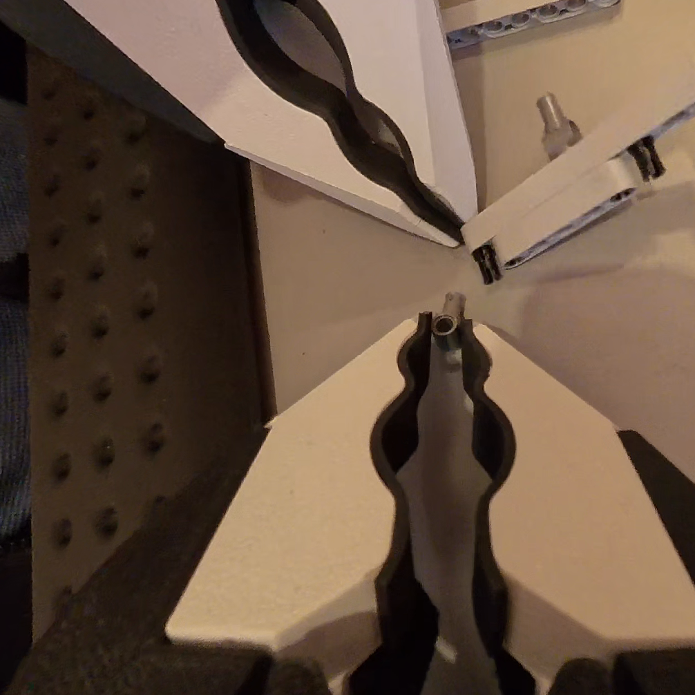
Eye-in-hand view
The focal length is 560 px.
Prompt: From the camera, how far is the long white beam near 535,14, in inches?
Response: 6.1 in

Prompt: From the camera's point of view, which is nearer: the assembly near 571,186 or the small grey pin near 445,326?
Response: the assembly

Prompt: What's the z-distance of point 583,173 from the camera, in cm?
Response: 12.7 cm

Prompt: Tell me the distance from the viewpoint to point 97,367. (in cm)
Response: 20.3 cm

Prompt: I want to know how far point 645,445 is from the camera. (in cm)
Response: 8.3 cm

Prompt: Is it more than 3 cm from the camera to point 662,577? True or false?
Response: true

